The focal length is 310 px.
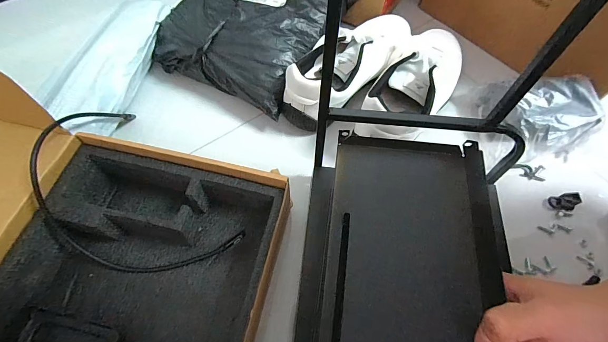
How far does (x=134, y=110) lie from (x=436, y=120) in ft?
1.388

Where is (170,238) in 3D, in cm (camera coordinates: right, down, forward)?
(-16.0, 8.1, 37.0)

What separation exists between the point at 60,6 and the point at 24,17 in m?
0.067

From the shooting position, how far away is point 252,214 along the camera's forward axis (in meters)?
0.385

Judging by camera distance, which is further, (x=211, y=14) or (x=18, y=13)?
(x=18, y=13)

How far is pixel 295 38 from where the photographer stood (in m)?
0.459

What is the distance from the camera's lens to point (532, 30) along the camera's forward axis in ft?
1.537

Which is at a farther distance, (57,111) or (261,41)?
(261,41)

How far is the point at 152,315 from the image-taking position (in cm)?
33.0

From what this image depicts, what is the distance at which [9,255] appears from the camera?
0.306 metres

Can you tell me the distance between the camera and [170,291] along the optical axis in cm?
34.4

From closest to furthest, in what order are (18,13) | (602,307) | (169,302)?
1. (602,307)
2. (169,302)
3. (18,13)

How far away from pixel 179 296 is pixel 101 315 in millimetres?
82

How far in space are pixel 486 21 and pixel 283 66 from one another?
355mm

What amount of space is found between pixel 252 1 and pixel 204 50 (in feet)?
0.380

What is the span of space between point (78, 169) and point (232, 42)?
25.9 centimetres

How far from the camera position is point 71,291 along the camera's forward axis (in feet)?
1.129

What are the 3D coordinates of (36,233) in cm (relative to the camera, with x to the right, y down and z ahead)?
(-27.7, 6.5, 31.9)

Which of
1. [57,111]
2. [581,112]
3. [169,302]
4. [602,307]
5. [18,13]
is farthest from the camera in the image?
[18,13]

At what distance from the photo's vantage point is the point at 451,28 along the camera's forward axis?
563mm

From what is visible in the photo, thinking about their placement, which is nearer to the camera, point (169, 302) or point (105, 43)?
point (169, 302)

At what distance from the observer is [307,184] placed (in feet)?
1.367

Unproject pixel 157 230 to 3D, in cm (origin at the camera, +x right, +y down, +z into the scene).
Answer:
(-17.4, 7.1, 36.7)
